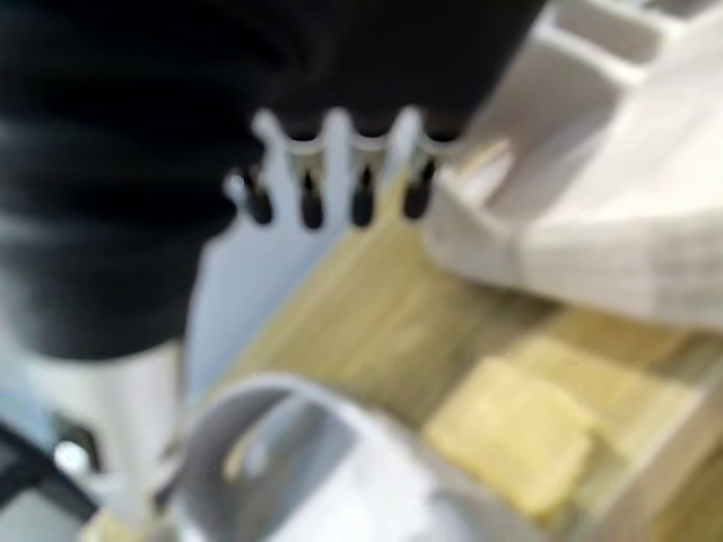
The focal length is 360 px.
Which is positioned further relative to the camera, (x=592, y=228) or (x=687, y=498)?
(x=687, y=498)

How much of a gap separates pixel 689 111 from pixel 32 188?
0.169 m

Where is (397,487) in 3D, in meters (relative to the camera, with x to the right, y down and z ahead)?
(0.020, 0.077, 0.139)

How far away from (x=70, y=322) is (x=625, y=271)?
0.140 meters

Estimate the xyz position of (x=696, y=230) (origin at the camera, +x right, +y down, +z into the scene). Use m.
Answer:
(0.089, -0.015, 0.090)

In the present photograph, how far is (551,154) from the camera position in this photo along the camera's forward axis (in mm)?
163

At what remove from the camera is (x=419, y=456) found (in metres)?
0.119

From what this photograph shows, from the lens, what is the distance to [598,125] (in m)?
0.149

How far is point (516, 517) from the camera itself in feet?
0.374

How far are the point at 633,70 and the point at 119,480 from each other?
233 mm

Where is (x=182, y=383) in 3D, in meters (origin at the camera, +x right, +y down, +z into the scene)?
(-0.042, 0.025, 0.093)

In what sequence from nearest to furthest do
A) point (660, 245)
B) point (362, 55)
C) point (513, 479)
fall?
point (362, 55)
point (660, 245)
point (513, 479)

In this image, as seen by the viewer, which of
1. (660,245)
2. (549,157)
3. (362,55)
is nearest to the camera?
(362,55)

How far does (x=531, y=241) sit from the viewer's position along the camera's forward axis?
13.2 centimetres

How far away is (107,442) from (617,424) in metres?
0.153

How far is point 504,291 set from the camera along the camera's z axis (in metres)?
0.168

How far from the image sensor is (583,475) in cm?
12.0

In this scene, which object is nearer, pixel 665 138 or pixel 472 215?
pixel 665 138

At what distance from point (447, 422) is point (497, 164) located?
0.130 metres

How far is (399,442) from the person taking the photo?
0.375 ft

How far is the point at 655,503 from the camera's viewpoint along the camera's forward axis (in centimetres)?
11.1

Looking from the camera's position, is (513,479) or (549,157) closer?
(513,479)

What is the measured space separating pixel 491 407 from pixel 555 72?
148 mm
